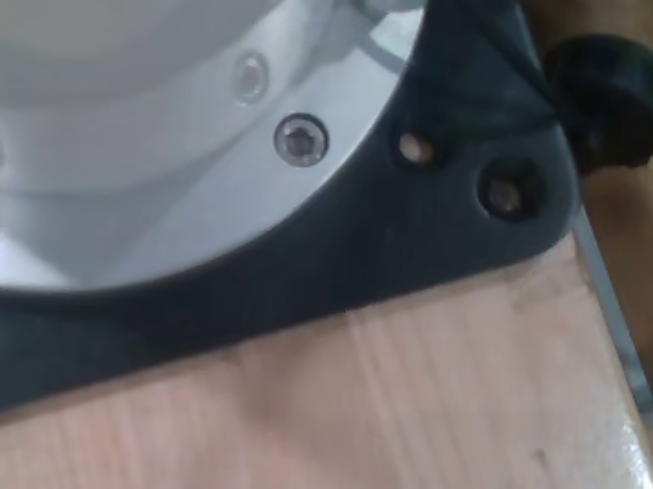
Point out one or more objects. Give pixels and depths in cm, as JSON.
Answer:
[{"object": "black base plate", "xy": [144, 322], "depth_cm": 18.2}, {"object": "pale wooden board", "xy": [288, 486], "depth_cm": 18.4}]

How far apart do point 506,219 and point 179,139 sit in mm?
61

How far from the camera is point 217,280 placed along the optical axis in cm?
18.4

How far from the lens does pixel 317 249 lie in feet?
0.615

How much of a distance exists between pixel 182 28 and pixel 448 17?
7.5 cm

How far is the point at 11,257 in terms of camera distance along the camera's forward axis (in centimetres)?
17.0

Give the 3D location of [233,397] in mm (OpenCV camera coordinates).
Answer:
(-16, 26, 185)

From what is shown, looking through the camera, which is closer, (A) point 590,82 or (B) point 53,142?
(B) point 53,142

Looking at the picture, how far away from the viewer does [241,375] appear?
18.6cm

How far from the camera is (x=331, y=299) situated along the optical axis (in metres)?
0.186

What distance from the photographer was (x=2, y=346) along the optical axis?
178mm

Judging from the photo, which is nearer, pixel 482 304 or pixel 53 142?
pixel 53 142

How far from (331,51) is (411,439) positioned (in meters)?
0.066

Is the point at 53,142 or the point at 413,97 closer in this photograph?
the point at 53,142

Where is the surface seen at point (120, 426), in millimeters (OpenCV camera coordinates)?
(-34, 30, 182)

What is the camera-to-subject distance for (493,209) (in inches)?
7.65

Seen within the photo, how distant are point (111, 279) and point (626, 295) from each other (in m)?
0.847

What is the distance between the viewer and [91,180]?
168 mm
